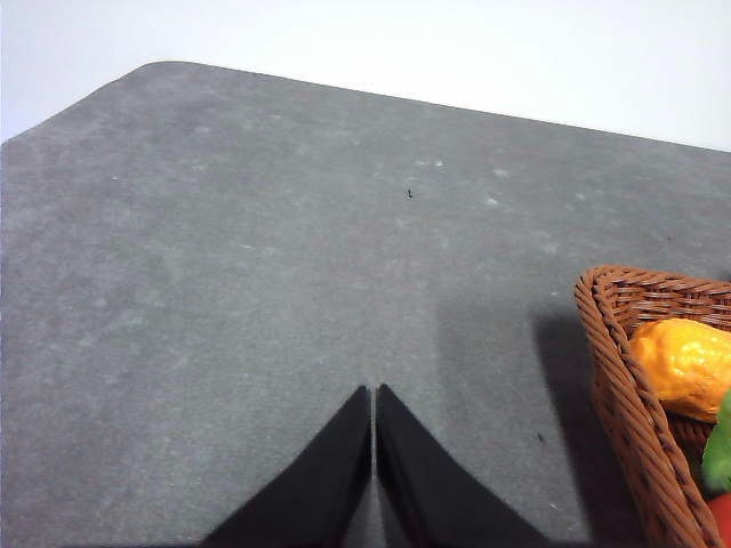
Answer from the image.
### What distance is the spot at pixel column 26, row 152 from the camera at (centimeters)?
It's roughly 43.5 centimeters from the lens.

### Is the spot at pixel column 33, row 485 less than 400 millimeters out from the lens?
yes

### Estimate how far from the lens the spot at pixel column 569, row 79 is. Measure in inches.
It's about 27.3 inches away.

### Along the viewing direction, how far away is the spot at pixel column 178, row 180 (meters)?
Looks like 0.436 meters.

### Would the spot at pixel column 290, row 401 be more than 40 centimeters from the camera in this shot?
no

